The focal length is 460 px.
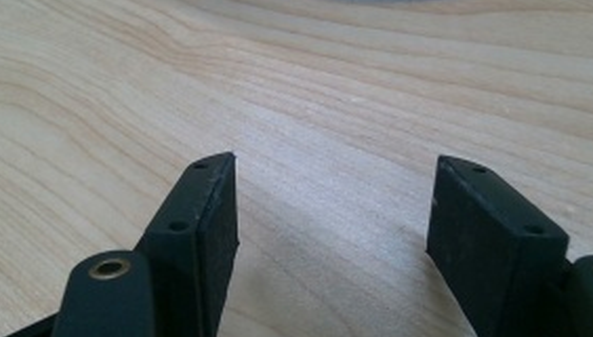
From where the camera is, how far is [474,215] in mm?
78

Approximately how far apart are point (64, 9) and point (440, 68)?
14.6cm

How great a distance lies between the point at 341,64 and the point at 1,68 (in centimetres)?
12.4

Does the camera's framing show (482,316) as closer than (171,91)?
Yes

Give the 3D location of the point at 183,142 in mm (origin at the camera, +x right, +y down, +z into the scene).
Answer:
(-34, -8, 139)

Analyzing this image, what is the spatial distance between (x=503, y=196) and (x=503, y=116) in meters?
0.062

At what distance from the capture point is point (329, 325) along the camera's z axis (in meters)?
0.105

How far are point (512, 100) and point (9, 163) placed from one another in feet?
0.506

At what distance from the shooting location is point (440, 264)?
0.107m

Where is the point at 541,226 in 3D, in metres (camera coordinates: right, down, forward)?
(0.037, 0.009, 0.068)

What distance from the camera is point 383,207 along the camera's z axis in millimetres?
120

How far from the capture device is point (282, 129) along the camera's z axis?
0.448 ft

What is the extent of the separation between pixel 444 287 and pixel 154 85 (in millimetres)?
109

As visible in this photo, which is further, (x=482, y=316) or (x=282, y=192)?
(x=282, y=192)

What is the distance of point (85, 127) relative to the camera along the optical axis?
0.147m

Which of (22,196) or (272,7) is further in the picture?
(272,7)

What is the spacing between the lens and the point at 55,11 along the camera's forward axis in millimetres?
181

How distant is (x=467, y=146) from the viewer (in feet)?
0.415

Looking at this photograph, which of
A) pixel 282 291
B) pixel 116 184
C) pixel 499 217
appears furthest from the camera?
pixel 116 184

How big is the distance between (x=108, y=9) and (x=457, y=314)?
0.163 metres

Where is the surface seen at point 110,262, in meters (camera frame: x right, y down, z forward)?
(-0.028, 0.014, 0.068)

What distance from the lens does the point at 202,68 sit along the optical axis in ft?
0.507

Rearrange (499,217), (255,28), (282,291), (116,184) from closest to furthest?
(499,217) < (282,291) < (116,184) < (255,28)
